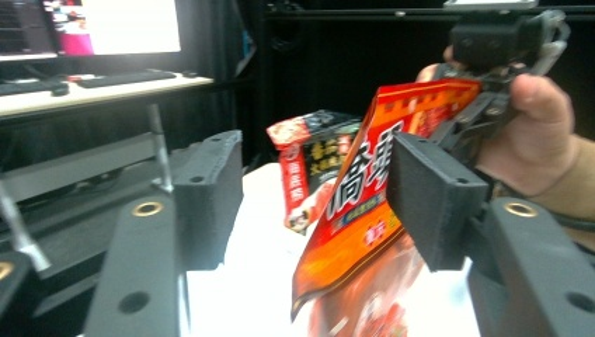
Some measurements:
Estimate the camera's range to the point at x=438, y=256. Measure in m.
0.08
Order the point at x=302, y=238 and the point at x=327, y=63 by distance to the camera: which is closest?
point at x=302, y=238
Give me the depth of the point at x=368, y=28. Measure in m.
1.21
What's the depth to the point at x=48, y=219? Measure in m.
1.68
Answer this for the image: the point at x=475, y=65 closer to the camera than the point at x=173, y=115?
yes
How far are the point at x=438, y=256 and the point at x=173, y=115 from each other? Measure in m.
2.63
